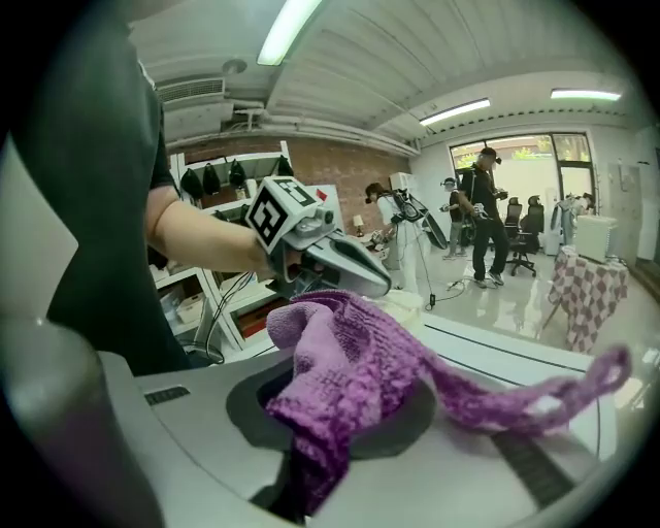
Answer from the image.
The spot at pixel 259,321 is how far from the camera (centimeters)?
Around 178.0 centimeters

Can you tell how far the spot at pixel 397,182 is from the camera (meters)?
Around 3.517 meters

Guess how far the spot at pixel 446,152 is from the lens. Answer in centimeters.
Around 338.4 centimeters

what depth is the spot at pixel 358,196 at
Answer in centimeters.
Around 310.8 centimeters

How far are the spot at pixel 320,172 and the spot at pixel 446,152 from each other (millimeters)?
Around 4070 millimeters

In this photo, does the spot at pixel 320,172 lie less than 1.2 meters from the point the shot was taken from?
No

